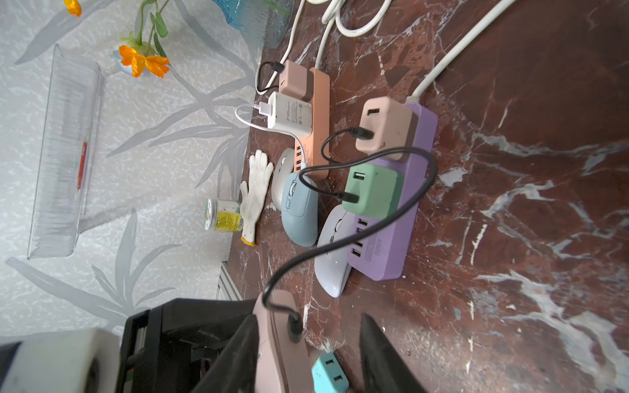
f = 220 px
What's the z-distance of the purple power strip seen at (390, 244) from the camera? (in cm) It's roughly 20.4 cm from the lens.
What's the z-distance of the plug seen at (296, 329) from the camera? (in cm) It's roughly 11.4 cm from the lens.
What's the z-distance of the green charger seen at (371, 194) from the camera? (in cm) It's roughly 17.6 cm from the lens.
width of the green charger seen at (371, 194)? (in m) About 0.050 m across.
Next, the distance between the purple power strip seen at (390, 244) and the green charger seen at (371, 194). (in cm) roughly 5.8 cm
